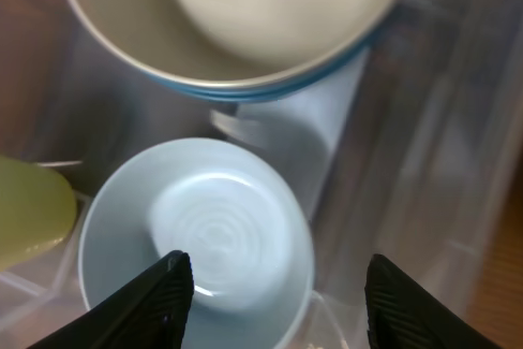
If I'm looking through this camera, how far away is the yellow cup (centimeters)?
17.4
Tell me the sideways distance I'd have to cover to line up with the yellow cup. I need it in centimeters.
left by 13.7
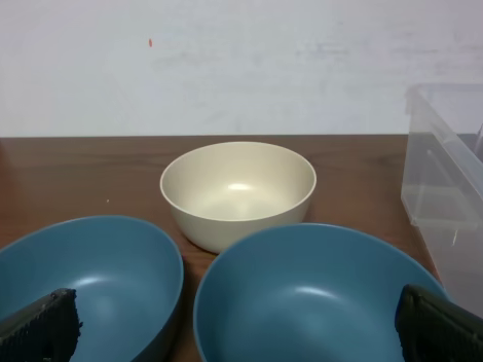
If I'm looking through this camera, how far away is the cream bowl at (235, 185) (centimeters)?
45.1
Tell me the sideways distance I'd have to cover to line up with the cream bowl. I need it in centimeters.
right by 0.7
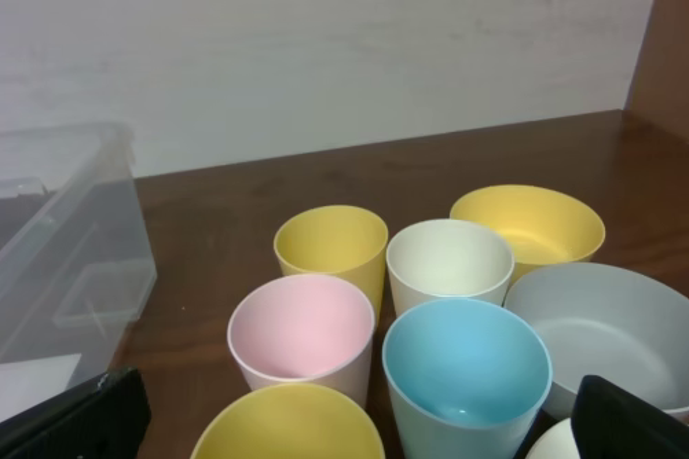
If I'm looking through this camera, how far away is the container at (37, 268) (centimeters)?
23.8
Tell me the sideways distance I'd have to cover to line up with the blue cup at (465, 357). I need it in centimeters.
right by 6.2
